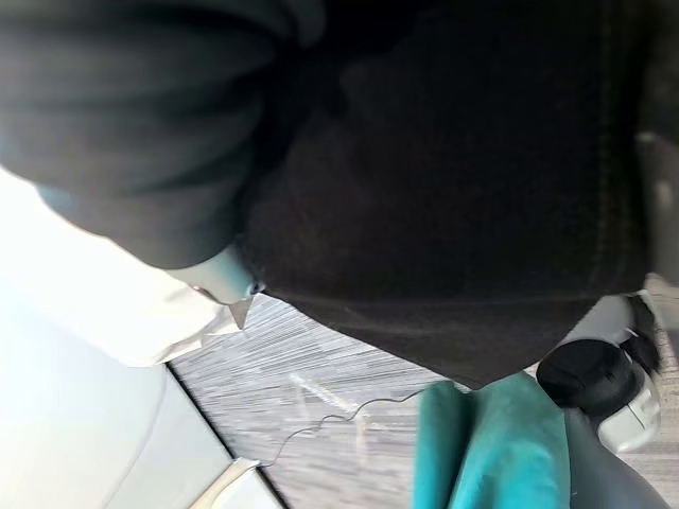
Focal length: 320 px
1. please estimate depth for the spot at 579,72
Around 0.066 m.
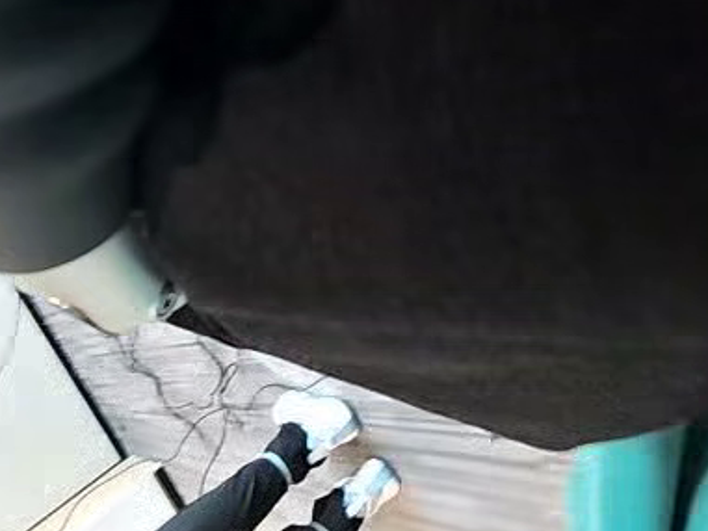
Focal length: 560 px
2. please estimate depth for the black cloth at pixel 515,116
Around 0.087 m.
